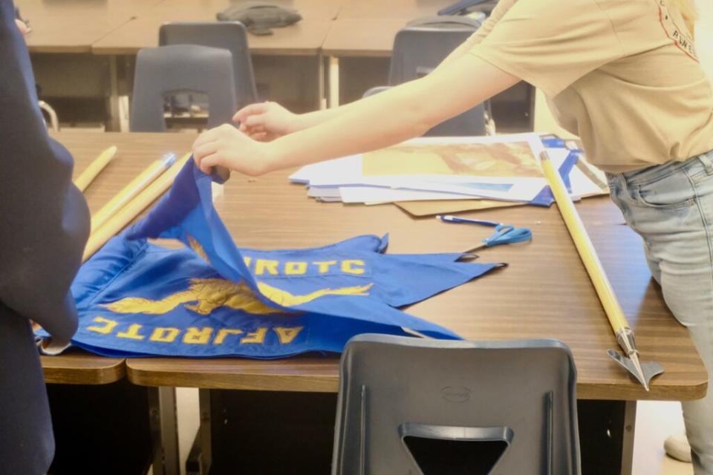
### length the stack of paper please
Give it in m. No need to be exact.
approximately 0.6 meters

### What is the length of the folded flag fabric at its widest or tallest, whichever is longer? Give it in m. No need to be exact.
approximately 0.7 meters

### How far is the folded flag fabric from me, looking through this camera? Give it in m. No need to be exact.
approximately 2.1 meters

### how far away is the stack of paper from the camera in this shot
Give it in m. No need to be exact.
approximately 2.7 meters

